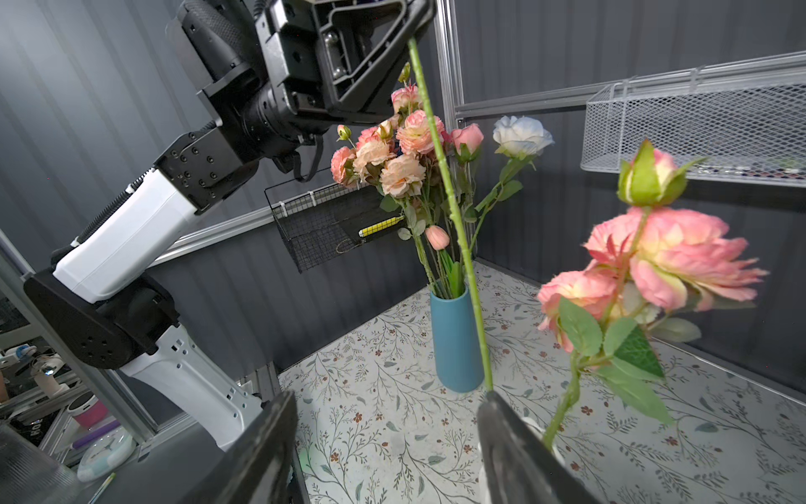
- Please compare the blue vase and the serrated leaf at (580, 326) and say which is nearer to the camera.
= serrated leaf
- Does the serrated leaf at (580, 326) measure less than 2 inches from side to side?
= yes
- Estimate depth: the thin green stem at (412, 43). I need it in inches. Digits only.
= 6.8
